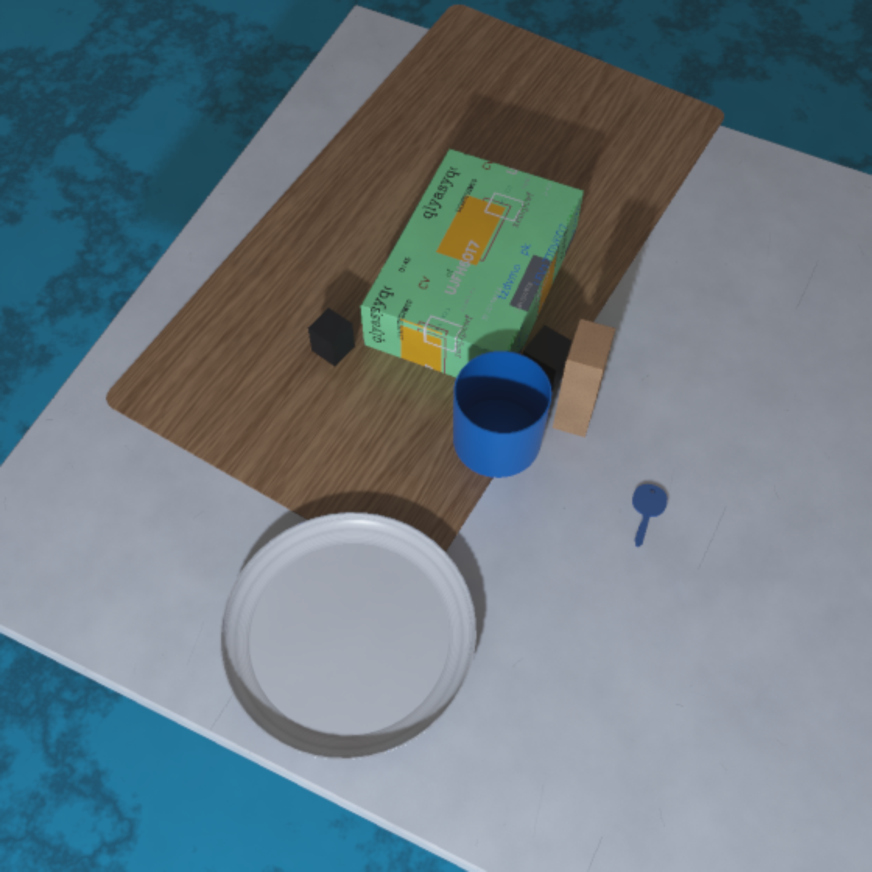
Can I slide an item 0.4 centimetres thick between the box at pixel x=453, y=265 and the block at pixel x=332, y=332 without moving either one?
yep

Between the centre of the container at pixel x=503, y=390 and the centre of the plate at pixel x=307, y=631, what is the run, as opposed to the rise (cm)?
20.6

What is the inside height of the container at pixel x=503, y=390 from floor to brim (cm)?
7.1

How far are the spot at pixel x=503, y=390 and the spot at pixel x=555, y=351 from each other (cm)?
5.4

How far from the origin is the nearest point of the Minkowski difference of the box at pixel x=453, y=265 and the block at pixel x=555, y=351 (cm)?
0.6

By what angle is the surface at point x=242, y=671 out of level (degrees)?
26

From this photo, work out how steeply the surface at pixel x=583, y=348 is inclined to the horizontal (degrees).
0

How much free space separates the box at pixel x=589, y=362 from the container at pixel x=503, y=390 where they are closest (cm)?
1.0

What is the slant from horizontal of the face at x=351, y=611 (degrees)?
0

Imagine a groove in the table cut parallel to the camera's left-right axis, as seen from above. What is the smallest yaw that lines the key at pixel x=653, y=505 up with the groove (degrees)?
80

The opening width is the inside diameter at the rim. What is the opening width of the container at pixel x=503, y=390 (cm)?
7.3

